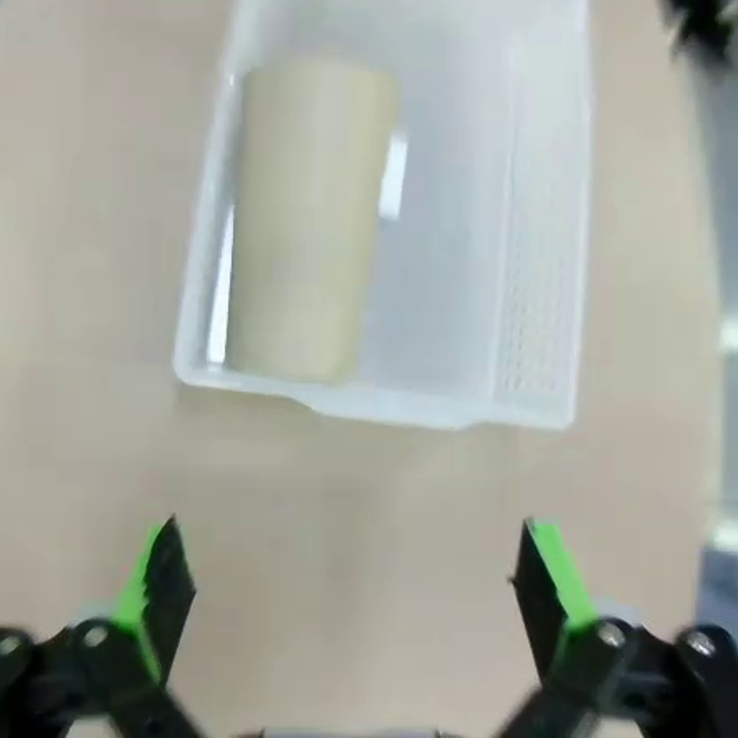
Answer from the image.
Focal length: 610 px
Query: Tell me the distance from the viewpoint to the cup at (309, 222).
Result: The cup at (309, 222) sits 276 millimetres from the camera.
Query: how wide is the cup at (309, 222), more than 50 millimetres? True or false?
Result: true
